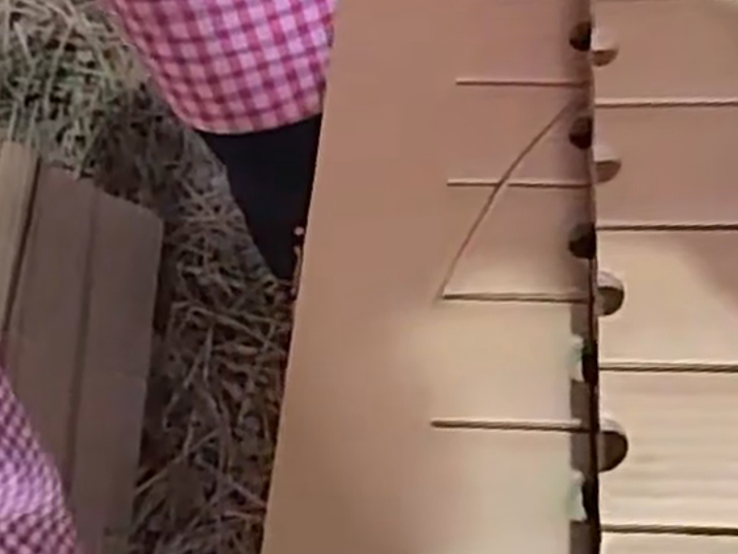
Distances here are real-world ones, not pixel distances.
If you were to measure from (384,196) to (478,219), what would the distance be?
4.6cm

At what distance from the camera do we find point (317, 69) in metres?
0.691

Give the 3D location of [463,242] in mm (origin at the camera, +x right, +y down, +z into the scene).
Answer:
(44, -16, 480)

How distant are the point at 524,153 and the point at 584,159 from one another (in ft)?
0.095

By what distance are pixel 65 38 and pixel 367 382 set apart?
103.0 cm

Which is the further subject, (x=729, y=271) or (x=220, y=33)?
(x=220, y=33)

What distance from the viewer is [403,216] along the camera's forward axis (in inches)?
19.37

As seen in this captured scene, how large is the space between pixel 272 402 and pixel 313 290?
676 mm

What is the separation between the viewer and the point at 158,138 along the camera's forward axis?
52.76 inches

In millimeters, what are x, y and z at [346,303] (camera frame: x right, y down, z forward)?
(-9, 12, 477)

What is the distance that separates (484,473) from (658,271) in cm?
10.8

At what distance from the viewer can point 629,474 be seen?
0.362 meters

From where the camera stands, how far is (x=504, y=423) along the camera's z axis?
437 mm

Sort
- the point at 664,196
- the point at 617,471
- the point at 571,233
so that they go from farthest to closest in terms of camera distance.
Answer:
1. the point at 571,233
2. the point at 664,196
3. the point at 617,471

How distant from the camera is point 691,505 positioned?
13.99 inches

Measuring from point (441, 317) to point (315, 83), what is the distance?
281 millimetres

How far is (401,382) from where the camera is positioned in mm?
453

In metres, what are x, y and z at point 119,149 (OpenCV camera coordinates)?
(-0.304, -0.157, 1.336)

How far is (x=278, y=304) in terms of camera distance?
118.1 cm

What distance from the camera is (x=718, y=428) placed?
36.4cm

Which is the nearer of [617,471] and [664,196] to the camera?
[617,471]

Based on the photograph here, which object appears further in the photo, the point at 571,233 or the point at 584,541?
the point at 571,233

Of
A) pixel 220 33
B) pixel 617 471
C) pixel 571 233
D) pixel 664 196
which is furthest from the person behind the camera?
pixel 220 33
